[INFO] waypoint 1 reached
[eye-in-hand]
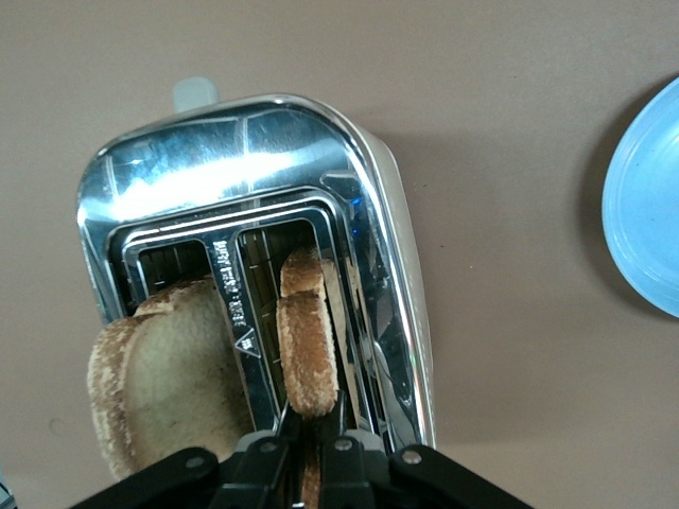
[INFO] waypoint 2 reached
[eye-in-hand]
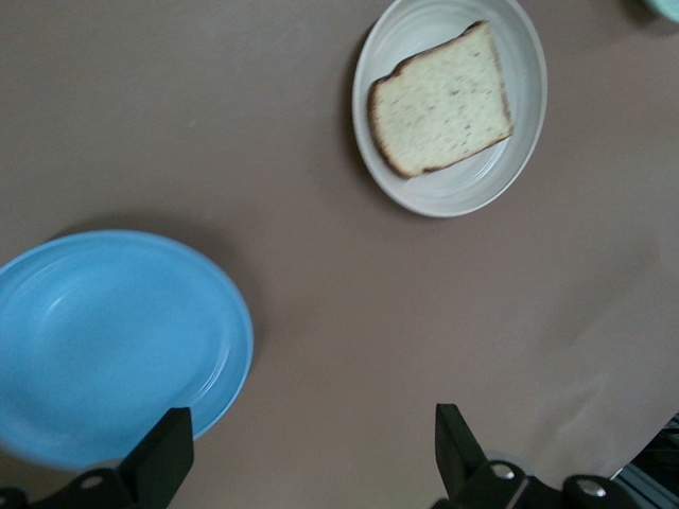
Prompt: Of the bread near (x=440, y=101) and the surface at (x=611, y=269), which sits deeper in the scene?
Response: surface at (x=611, y=269)

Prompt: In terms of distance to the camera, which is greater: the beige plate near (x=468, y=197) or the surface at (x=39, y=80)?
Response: beige plate near (x=468, y=197)

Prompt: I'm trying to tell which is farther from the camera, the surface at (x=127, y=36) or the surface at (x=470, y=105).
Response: surface at (x=470, y=105)

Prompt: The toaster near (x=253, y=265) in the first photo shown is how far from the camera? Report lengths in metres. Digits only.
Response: 0.193

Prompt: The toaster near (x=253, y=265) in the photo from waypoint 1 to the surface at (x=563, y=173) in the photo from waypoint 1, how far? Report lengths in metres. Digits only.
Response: 0.260

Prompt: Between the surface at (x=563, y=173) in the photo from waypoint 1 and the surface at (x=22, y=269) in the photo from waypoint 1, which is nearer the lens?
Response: surface at (x=563, y=173) in the photo from waypoint 1

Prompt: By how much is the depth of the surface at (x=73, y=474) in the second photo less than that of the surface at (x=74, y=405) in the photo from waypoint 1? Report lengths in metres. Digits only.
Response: 0.107

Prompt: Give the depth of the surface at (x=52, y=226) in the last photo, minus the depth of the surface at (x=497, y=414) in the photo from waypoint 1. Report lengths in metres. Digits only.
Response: -0.076

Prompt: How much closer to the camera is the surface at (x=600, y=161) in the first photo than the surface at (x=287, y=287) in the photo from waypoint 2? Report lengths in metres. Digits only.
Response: 0.062

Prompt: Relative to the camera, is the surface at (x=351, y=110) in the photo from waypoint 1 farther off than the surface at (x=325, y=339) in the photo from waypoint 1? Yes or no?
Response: yes

